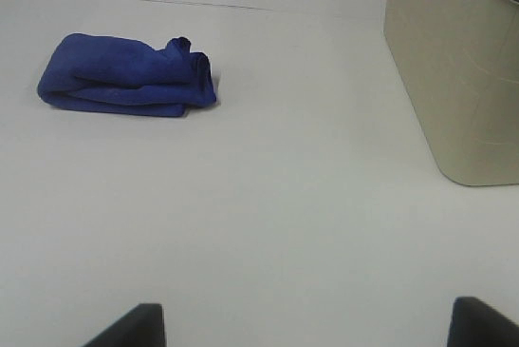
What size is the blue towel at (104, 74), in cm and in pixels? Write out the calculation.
Physical span ≈ 17.0 cm
Edges: (44, 72), (210, 78)
Span in the image = √((210 - 44)² + (78 - 72)²) = 166 px
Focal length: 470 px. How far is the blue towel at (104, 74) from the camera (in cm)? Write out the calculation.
Distance = focal length · physical span / span in the image = 470 · 17.0 / 166 = 48.1 cm
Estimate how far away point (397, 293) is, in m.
0.39
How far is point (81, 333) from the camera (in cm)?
36.1
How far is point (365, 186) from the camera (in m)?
0.46
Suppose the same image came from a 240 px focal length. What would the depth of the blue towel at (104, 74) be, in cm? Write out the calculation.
Distance = focal length · physical span / span in the image = 240 · 17.0 / 166 = 24.6 cm
